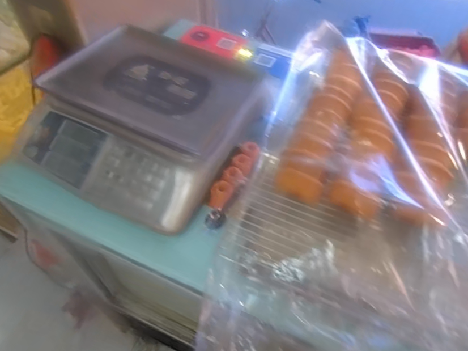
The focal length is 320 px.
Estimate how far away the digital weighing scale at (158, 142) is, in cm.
56.1
